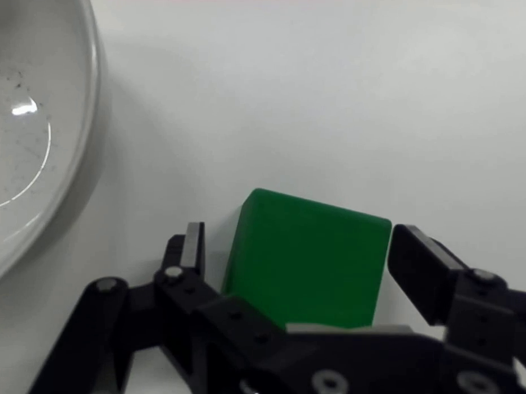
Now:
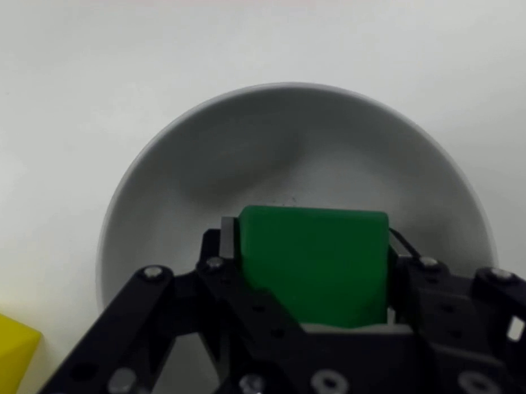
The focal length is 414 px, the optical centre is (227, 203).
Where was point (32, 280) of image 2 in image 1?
out of view
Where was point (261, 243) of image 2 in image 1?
moved
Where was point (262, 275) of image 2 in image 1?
moved
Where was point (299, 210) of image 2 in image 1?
moved
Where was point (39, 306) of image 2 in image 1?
out of view
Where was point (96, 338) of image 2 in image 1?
on the gripper
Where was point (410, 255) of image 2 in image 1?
on the gripper
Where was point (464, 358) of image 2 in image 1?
on the gripper
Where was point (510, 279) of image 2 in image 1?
on the gripper
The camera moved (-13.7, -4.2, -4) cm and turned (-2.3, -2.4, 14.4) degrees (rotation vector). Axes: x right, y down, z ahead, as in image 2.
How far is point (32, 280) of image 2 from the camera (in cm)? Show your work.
In image 1: out of view, so can't triangulate
Depth by eye: about 25.1 cm
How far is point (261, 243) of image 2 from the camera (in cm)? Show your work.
In image 1: it moved, so can't triangulate
Depth by eye: about 14.5 cm
